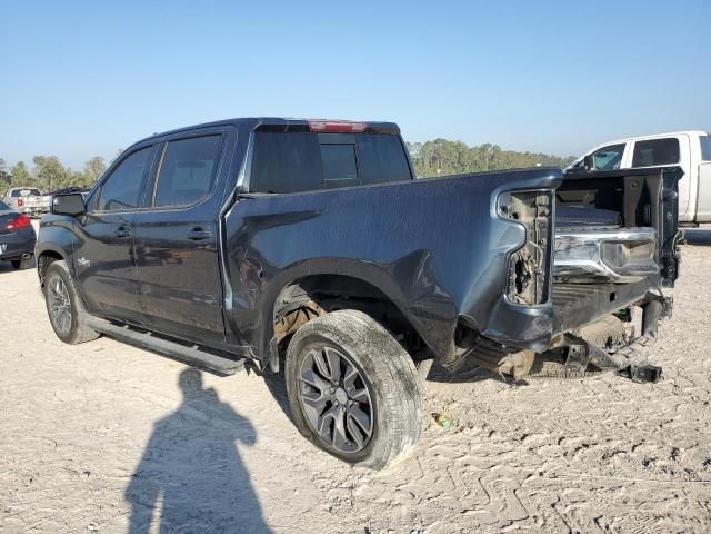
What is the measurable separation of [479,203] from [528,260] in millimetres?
346

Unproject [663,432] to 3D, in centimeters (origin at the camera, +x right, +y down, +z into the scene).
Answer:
(187, 100, 330)

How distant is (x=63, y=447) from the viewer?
3.39 m

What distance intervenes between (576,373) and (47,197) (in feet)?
97.9

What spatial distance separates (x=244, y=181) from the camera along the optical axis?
3516 mm

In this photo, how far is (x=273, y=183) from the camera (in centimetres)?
364

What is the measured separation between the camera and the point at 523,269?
8.00 ft

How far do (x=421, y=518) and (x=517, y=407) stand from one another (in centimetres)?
146

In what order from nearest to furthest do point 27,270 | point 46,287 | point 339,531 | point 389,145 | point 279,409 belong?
1. point 339,531
2. point 279,409
3. point 389,145
4. point 46,287
5. point 27,270

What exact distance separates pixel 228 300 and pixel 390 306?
3.53 ft

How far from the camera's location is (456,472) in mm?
2955

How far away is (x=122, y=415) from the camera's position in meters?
3.84

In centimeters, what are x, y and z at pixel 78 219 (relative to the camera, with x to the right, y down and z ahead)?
(-253, -43, 498)

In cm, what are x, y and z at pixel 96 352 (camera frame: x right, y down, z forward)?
(-253, 83, 532)

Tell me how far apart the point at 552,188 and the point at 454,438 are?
1721 mm

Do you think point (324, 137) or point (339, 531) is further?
point (324, 137)

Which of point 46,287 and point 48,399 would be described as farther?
point 46,287

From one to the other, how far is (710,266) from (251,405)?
8226 millimetres

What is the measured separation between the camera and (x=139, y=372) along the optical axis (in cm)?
472

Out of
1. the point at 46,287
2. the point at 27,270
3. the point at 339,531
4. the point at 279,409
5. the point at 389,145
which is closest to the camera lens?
the point at 339,531

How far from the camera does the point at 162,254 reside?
155 inches

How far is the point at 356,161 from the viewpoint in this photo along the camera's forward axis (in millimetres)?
4238

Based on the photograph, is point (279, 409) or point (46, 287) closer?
point (279, 409)
